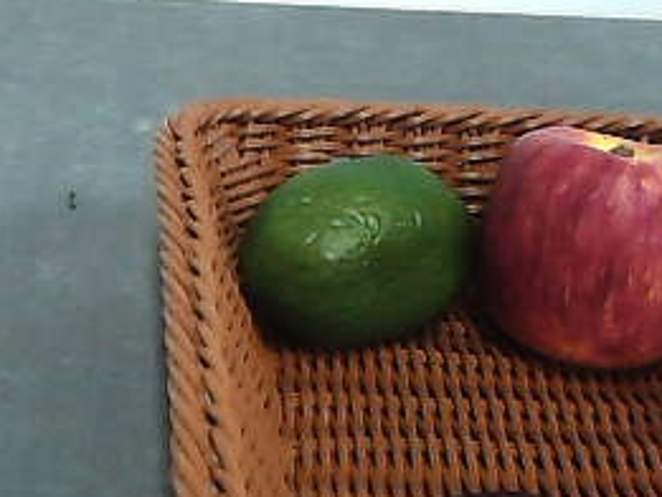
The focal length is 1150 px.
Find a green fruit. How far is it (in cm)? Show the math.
Pixel: (351, 257)
Endpoints: (336, 164), (375, 339)
Size in the image = √((375 − 336)² + (339 − 164)²) = 179 px
True size ≈ 5.5 cm
Depth = focal length × true size ÷ size in the image = 1150 × 5.5 ÷ 179 = 35.3 cm
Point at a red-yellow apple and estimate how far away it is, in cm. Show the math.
Pixel: (604, 229)
Endpoints: (582, 364), (621, 139)
Size in the image = √((621 − 582)² + (364 − 139)²) = 228 px
True size ≈ 6.8 cm
Depth = focal length × true size ÷ size in the image = 1150 × 6.8 ÷ 228 = 34.3 cm
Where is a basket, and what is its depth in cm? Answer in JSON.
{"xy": [300, 447], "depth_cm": 32.4}
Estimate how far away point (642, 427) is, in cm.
34.3
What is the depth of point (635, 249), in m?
0.327
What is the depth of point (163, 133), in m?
0.377
